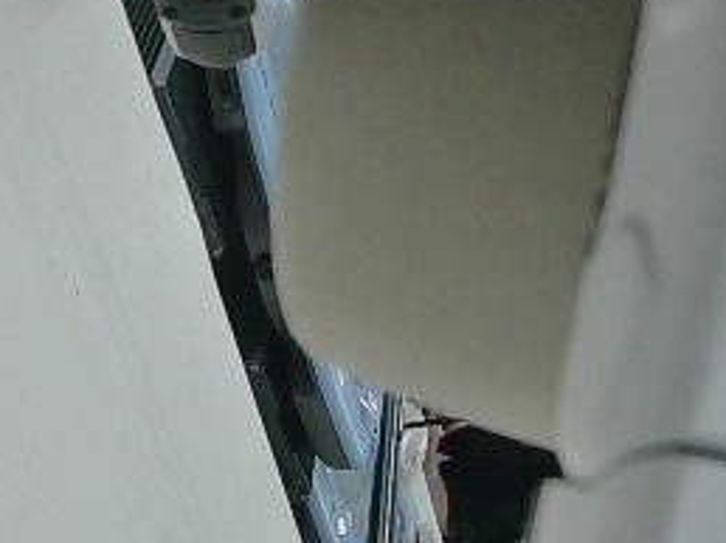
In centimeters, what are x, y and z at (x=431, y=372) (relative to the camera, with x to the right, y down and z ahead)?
(0.6, 0.8, 11.0)

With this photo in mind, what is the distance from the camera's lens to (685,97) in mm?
78

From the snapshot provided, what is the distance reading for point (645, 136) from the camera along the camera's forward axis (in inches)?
3.17

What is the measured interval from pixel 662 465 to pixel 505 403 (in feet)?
0.092

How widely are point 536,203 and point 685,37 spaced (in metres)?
0.023

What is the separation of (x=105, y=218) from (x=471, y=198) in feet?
1.419

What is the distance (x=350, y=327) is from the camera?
112 mm

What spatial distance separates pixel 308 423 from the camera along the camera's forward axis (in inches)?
31.18

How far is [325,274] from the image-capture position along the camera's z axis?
11.0 cm

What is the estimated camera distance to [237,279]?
29.18 inches

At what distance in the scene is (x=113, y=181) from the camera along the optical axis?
53.3 cm

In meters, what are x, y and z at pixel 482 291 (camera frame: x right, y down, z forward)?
(0.009, 0.001, 0.102)

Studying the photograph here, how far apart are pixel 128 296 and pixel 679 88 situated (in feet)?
1.526

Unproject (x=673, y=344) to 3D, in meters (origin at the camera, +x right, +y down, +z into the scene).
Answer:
(0.019, 0.004, 0.079)

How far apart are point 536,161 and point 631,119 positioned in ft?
0.052

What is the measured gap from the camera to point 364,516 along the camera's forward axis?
901 mm

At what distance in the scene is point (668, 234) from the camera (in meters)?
0.079

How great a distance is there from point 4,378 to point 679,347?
0.367m
